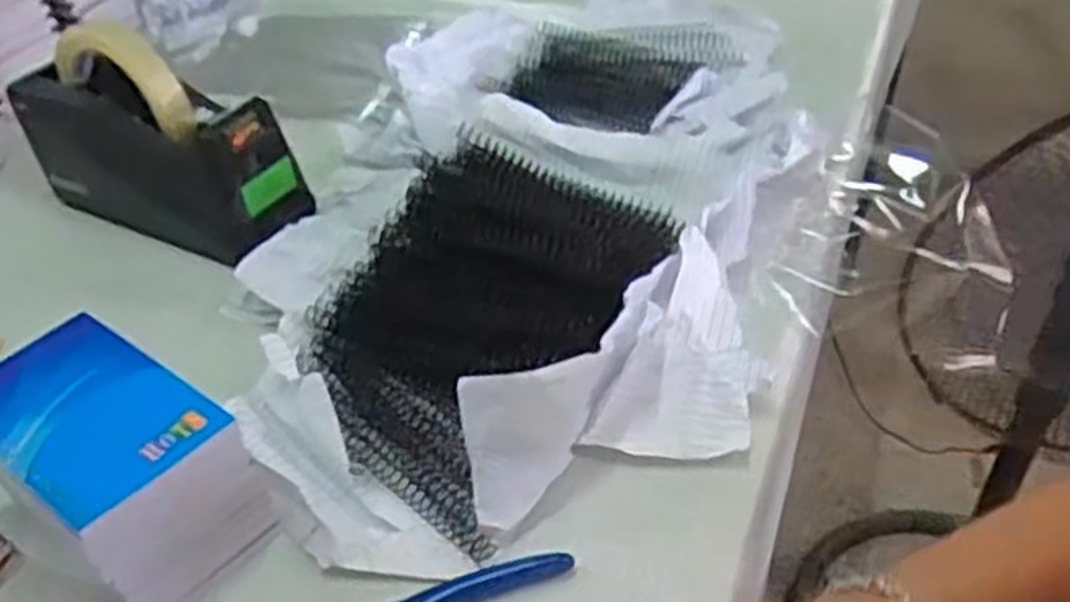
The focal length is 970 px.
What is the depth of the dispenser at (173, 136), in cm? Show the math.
Edges: (22, 77), (297, 223)
Physical size ~ 20.9 cm
Size in pixels = sqrt((297 - 22)**2 + (223 - 77)**2) = 311 px
Distance = focal length * physical size / size in pixels = 970 * 20.9 / 311 = 65.2 cm
